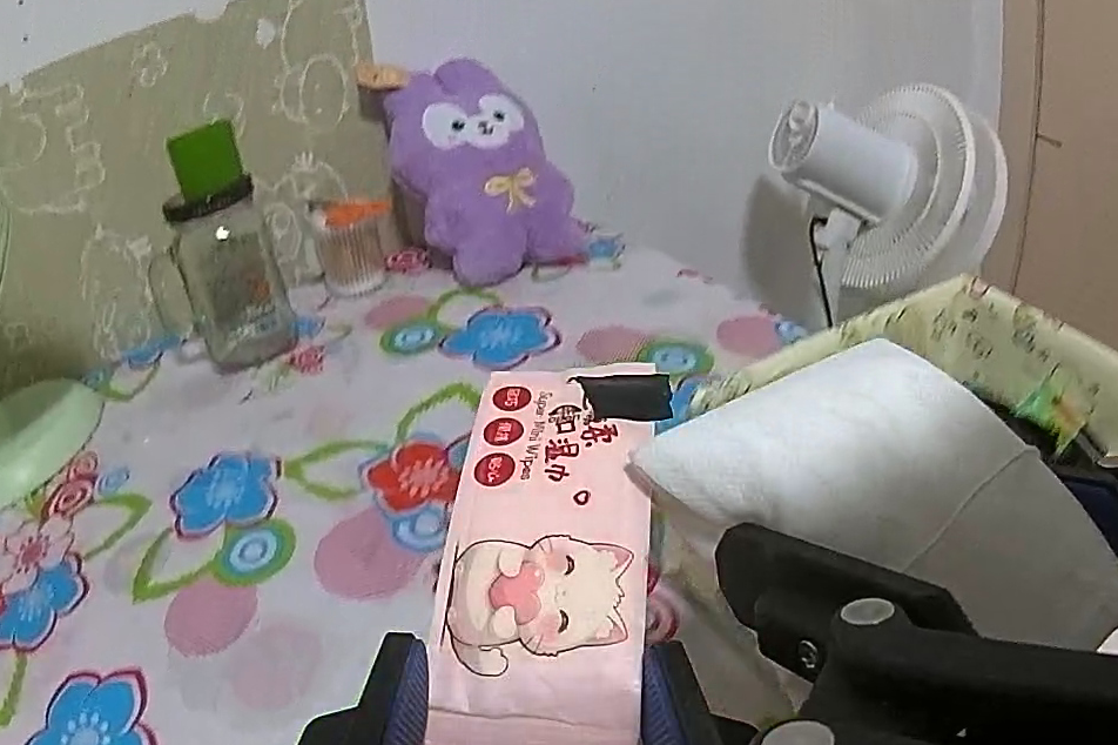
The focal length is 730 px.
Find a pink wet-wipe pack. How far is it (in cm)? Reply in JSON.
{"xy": [534, 636], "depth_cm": 12.8}
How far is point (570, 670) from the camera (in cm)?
12.5
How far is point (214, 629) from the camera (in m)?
0.33
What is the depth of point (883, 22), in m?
0.81
